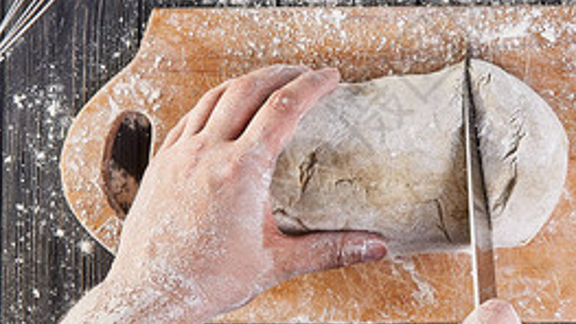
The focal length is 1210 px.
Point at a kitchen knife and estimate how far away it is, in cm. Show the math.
Position in the image: (478, 202)
Edges: (467, 53), (485, 301)
Size in the image = √((485 - 467)² + (301 - 53)²) = 249 px
Actual size ≈ 16.1 cm
Depth = focal length · actual size / size in the image = 1210 · 16.1 / 249 = 78.2 cm
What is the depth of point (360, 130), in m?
0.819
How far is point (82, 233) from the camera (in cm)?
91.9
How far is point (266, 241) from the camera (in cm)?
80.0
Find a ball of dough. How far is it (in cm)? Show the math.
Position in the image: (423, 160)
Edges: (274, 174), (568, 147)
Size in the image = √((568 - 274)² + (174 - 147)²) = 295 px
Actual size ≈ 19.9 cm
Depth = focal length · actual size / size in the image = 1210 · 19.9 / 295 = 81.6 cm
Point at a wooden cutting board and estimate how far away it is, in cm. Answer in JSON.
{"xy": [404, 47], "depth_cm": 88.3}
